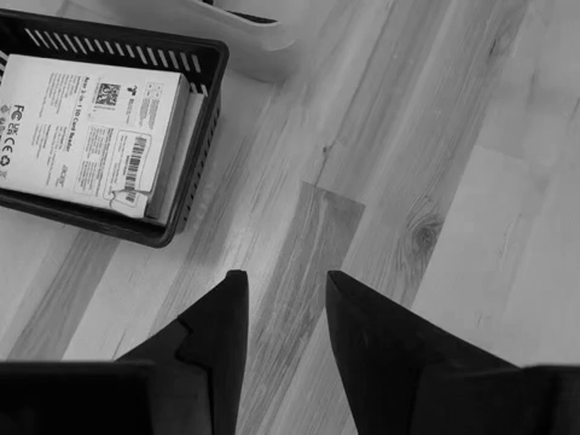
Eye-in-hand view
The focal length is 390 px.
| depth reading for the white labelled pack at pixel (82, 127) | 22.4 cm |
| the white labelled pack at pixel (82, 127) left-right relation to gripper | Left |
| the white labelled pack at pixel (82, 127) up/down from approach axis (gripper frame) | Up 3.0 cm |
